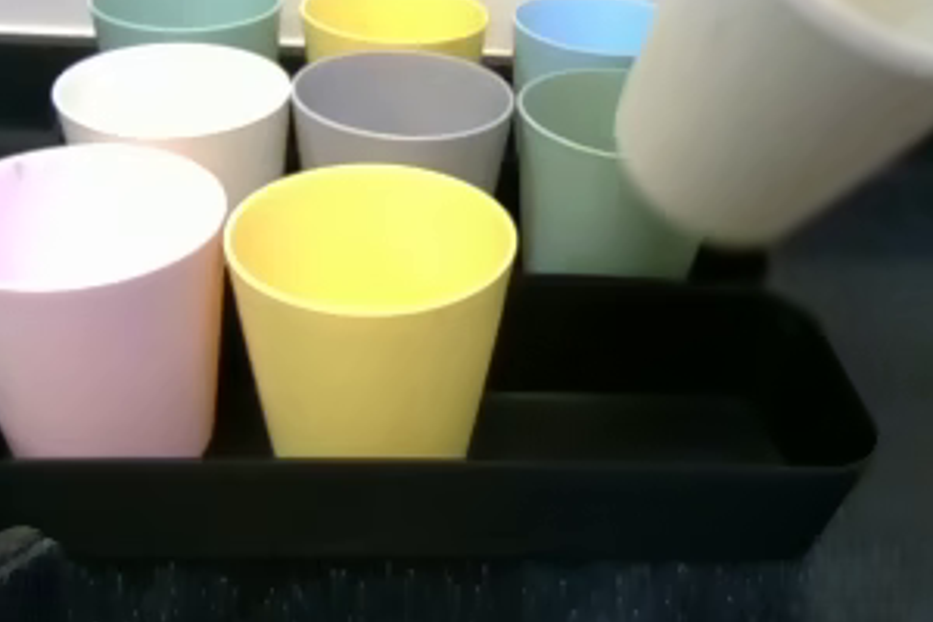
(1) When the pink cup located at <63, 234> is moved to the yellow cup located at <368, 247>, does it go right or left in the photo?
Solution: Right.
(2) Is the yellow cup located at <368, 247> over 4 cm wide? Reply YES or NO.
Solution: YES.
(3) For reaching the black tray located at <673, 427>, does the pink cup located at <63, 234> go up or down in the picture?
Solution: Down.
